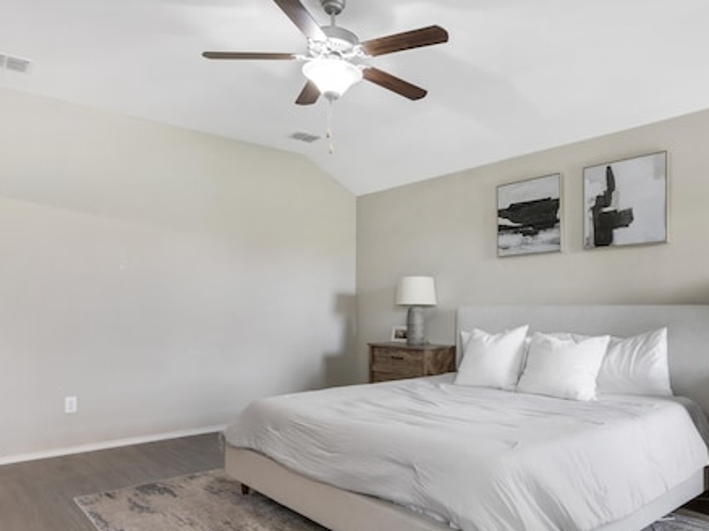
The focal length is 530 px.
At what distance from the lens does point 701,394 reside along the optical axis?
3036 millimetres

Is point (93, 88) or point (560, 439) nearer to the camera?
point (560, 439)

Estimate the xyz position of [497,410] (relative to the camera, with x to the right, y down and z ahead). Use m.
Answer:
(0.77, 0.77, 2.70)

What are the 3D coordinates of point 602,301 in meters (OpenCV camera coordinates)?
(1.86, 0.27, 3.78)

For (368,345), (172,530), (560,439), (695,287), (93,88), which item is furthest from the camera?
(368,345)

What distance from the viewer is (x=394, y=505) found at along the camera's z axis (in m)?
2.12

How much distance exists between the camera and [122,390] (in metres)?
4.54

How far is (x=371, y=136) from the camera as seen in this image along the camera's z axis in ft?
16.2

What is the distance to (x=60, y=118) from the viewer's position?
443 centimetres

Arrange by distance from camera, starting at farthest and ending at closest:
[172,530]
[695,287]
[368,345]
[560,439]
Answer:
1. [368,345]
2. [695,287]
3. [172,530]
4. [560,439]

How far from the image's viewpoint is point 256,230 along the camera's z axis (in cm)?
539

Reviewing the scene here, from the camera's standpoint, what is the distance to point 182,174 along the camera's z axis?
4984mm

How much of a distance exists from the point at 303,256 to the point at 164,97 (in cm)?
204

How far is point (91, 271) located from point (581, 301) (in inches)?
153

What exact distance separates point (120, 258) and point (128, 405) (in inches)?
48.6

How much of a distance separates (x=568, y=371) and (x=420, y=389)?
0.98 m

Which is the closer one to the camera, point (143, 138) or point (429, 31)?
point (429, 31)

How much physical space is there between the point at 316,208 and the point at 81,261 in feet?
7.64

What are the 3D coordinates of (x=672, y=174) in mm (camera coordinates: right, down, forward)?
(2166, -619, 3459)

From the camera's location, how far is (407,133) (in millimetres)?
4718

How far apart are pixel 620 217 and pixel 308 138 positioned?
9.57 feet

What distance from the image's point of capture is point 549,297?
4.13 metres

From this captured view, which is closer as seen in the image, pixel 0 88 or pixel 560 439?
pixel 560 439
